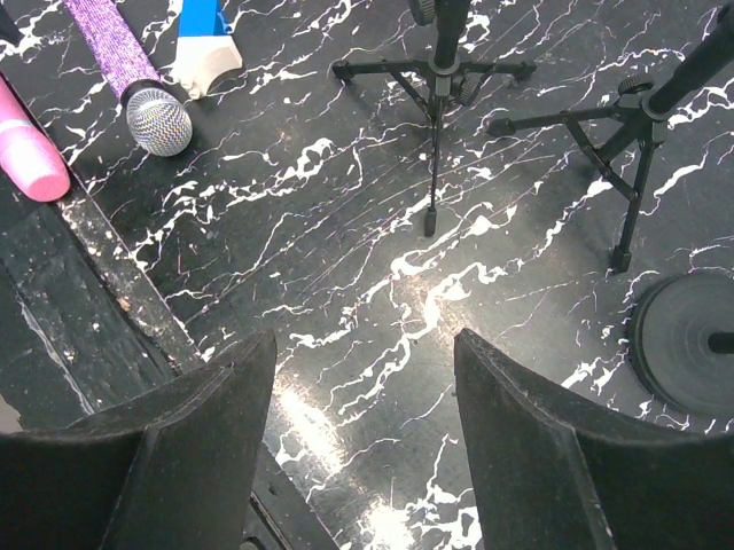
Query: State whether the black tripod stand located at <450, 77> appears left or right of the gripper.
(A) left
(B) right
Result: (B) right
Query: State whether the purple glitter microphone appears left or right of the gripper.
(A) left
(B) right
Result: (A) left
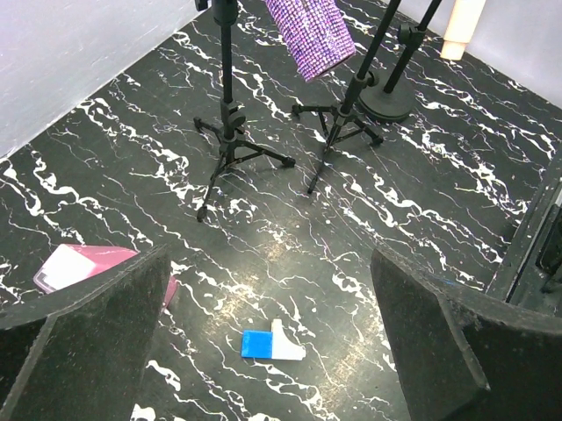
Query: State whether the microphone located at <459, 37> appears left or right of the gripper.
(A) right
(B) left
Result: (A) right
Query: State whether the black tripod stand located at <231, 138> appears left or right of the gripper.
(A) right
(B) left
Result: (B) left
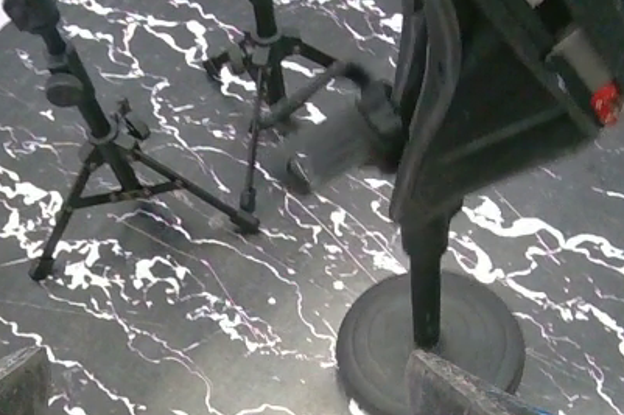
Query: State whether the stand located at <475, 333> appears left or right of the gripper.
(A) right
(B) left
Result: (A) right
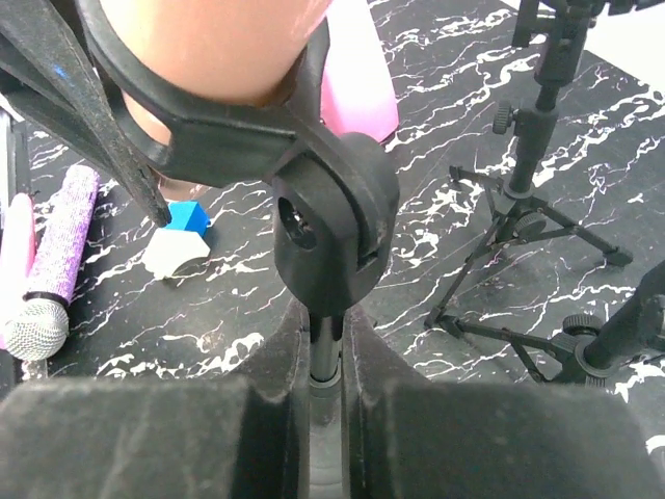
Query: State whether the pink block located at <358, 103> appears left or right of the gripper.
(A) left
(B) right
Result: (B) right
